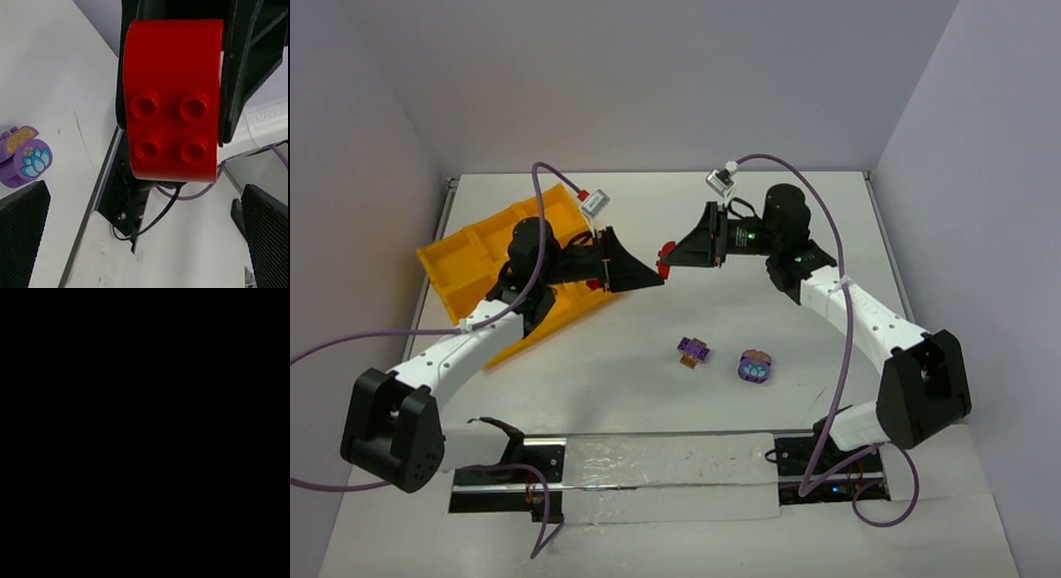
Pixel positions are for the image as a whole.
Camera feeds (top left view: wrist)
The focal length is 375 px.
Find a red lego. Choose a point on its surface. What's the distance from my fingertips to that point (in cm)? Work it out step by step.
Where the fingertips would meet: at (143, 189), depth: about 14.9 cm
Red lego: at (174, 100), depth: about 12.0 cm
Ahead = object depth - fingertip depth = 12.0 - 14.9 = -2.9 cm
Right of the fingertips: about 1.1 cm
Down from the fingertips: about -3.2 cm
Straight-line distance = sqrt(ahead^2 + right^2 + down^2) = sqrt((-2.9)^2 + 1.1^2 + (-3.2)^2) = 4.5 cm
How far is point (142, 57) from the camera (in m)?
0.118
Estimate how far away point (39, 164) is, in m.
0.432
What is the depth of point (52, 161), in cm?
50.0
